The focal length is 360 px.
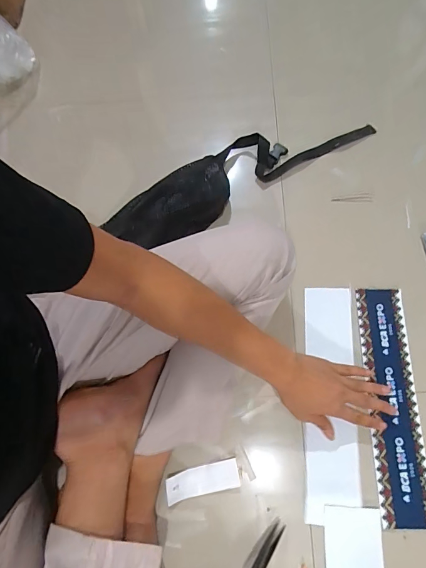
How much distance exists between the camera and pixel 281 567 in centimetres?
47.3

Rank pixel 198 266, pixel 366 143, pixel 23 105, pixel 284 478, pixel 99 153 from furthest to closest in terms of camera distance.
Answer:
pixel 99 153 → pixel 23 105 → pixel 366 143 → pixel 284 478 → pixel 198 266

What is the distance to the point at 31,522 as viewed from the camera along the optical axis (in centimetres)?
42.8

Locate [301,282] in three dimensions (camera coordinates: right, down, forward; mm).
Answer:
(152, -4, 608)

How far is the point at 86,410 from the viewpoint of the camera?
1.479 ft

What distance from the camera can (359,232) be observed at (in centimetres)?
61.9

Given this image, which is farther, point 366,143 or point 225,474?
point 366,143

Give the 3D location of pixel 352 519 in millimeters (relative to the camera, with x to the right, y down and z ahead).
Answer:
(191, 321, 483)

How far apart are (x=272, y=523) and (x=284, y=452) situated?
9.0cm

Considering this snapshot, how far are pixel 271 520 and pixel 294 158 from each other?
609 mm

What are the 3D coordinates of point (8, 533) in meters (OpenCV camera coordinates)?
(-0.225, 0.274, 0.406)

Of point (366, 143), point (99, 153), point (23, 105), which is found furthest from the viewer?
point (99, 153)

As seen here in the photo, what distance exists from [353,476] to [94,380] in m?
0.388

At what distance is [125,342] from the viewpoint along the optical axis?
0.461 m

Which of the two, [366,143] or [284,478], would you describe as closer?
[284,478]

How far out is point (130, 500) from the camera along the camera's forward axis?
18.58 inches

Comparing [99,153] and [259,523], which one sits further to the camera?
[99,153]

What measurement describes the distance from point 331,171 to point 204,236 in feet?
1.100

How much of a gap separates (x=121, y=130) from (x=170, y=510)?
77.4 cm

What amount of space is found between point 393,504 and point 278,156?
1.990 feet

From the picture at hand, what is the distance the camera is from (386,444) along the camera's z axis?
516 mm

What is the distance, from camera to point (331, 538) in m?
0.481

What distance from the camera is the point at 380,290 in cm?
59.2
